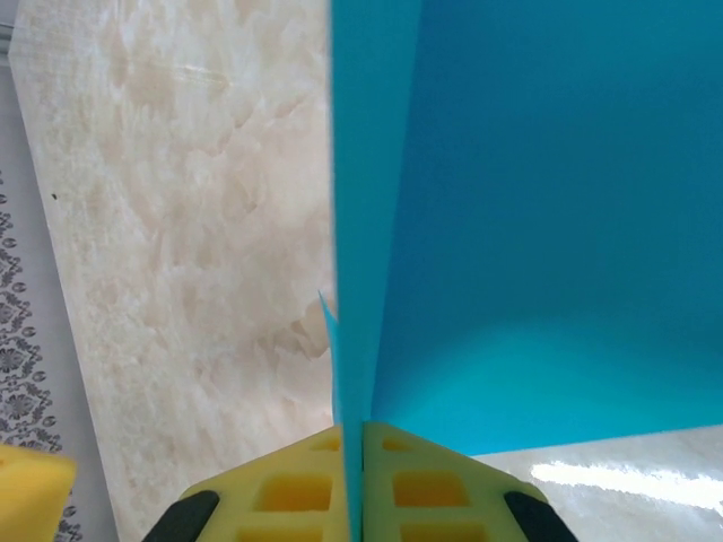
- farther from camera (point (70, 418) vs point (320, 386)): point (70, 418)
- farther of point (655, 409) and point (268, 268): point (268, 268)
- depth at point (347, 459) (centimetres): 7.2
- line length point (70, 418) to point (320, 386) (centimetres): 50.9
